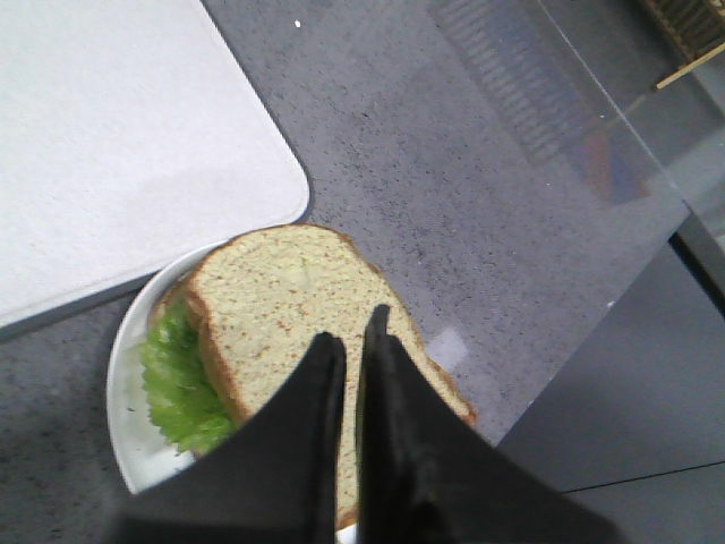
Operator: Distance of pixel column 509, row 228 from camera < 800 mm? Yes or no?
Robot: Yes.
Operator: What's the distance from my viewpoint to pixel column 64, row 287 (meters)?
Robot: 0.27 m.
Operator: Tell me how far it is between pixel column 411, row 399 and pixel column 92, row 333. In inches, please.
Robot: 9 in.
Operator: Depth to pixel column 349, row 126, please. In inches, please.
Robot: 18 in.
